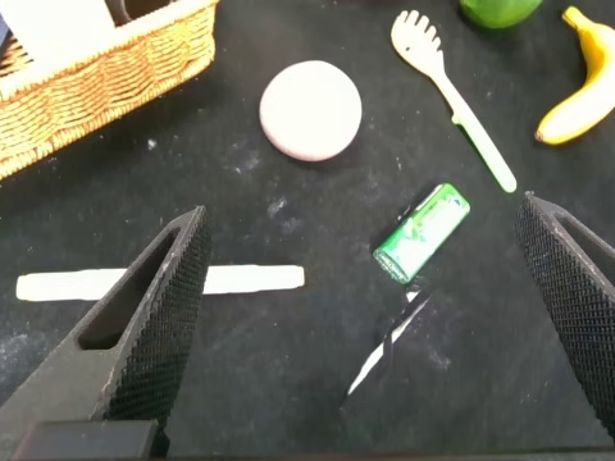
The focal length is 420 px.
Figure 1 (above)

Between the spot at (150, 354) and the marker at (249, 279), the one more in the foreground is the spot at (150, 354).
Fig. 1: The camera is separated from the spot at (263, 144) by 29.3 centimetres.
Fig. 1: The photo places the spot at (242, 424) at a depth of 23.7 centimetres.
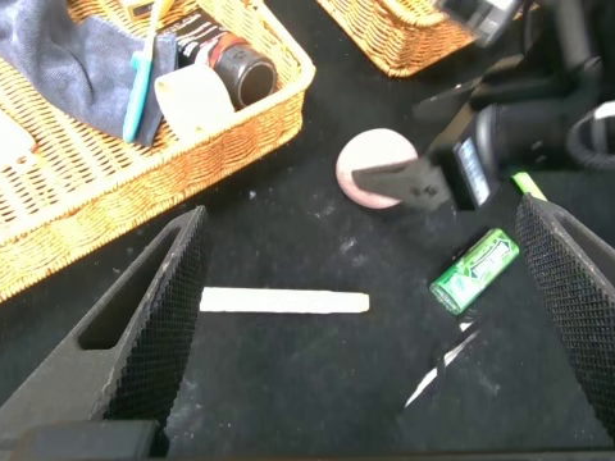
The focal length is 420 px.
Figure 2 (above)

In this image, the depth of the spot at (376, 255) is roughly 34.0 centimetres.
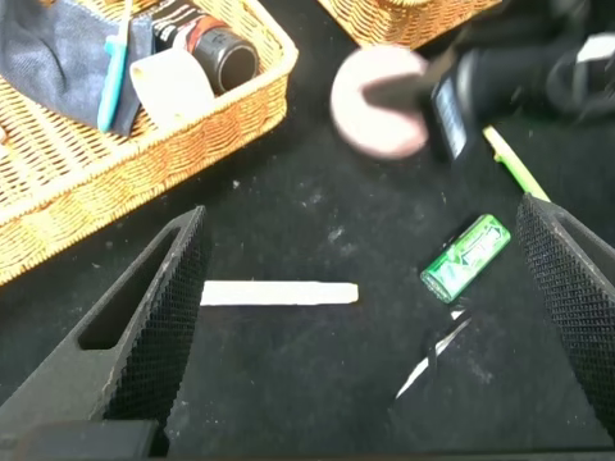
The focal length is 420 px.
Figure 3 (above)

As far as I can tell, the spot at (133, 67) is 29.9 centimetres from the camera.
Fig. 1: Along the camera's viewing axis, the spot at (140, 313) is 8.0 centimetres out.
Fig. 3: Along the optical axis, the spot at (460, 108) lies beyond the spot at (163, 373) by 13.7 centimetres.
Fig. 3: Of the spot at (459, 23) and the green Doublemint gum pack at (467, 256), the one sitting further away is the spot at (459, 23).
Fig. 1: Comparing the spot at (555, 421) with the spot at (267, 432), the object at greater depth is the spot at (555, 421).
